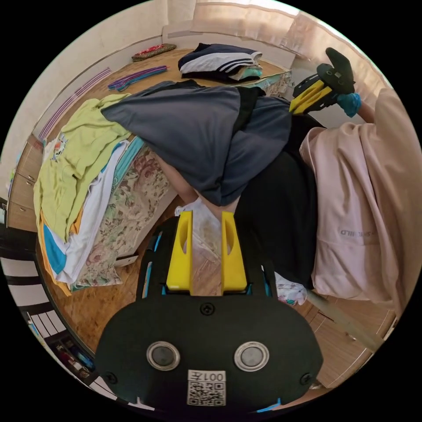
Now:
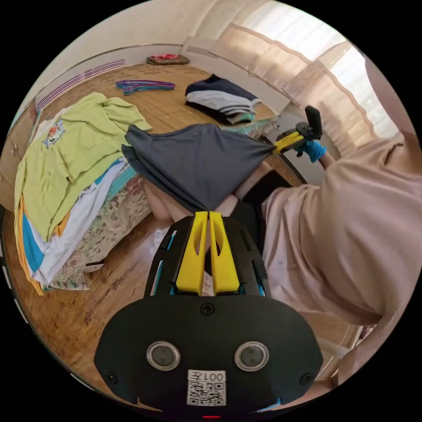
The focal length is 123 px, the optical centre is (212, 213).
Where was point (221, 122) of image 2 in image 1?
[225, 82]
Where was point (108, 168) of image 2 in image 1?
[111, 154]
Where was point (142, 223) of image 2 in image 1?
[170, 207]
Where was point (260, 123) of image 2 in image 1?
[272, 80]
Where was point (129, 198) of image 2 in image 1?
[142, 181]
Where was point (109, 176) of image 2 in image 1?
[112, 161]
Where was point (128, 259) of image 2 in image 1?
hidden
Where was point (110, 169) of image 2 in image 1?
[113, 154]
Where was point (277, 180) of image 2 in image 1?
[307, 121]
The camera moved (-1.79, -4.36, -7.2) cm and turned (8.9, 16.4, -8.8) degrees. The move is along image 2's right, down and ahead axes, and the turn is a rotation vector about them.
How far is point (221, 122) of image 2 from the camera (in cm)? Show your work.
Same point in image 1: (225, 82)
Lens distortion: too large to triangulate
Depth ≈ 51.2 cm
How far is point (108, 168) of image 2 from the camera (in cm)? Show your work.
Same point in image 1: (111, 154)
Lens distortion: too large to triangulate
Depth ≈ 25.7 cm
